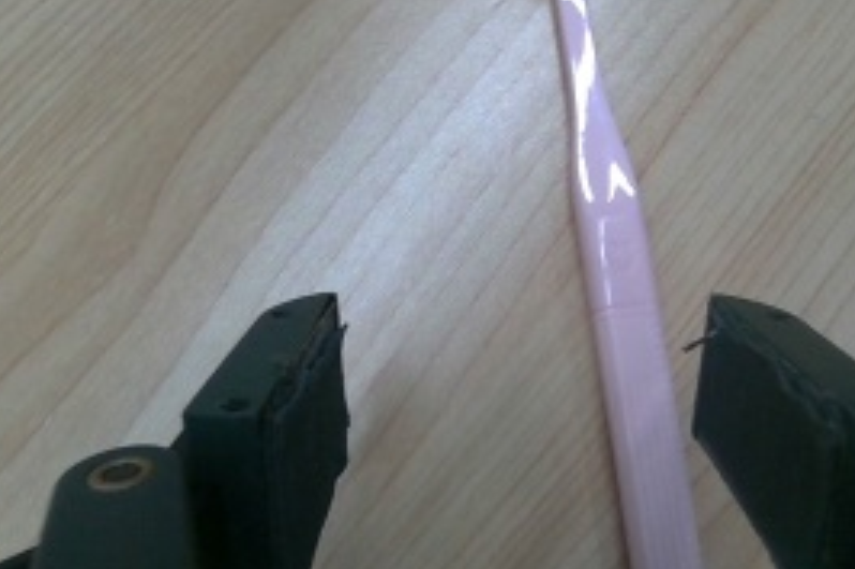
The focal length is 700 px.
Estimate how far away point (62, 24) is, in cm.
13.9
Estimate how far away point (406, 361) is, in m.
0.14
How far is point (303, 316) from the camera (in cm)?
9.5
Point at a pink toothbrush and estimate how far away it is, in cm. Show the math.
Location: (634, 406)
Edge pixels: (598, 363), (668, 352)
Size in pixels = √((668 − 598)² + (363 − 352)²) = 71 px
Real size ≈ 1.3 cm
Depth = focal length × real size ÷ size in pixels = 700 × 1.3 ÷ 71 = 12.8 cm
